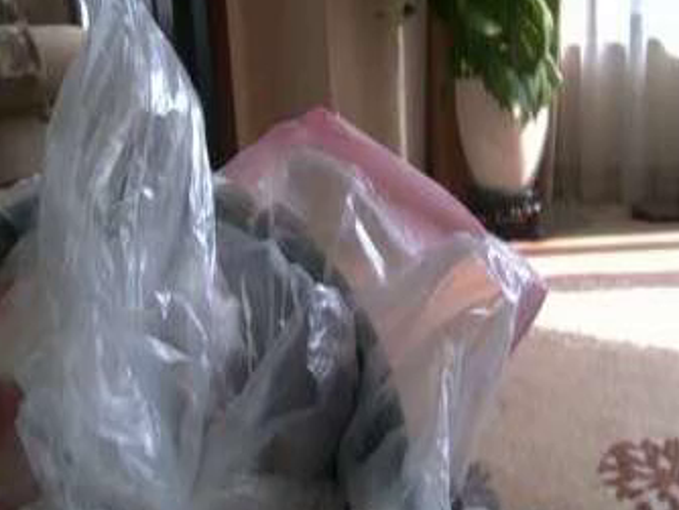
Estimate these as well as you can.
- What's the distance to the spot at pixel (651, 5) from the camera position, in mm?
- 2456 millimeters
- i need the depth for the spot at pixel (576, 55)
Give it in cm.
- 264 centimeters
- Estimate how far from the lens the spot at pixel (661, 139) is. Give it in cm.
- 249 centimeters
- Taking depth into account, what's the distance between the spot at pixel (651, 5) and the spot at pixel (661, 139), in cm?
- 38 centimeters
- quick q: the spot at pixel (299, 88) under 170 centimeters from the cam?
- No
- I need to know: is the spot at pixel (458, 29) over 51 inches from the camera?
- Yes
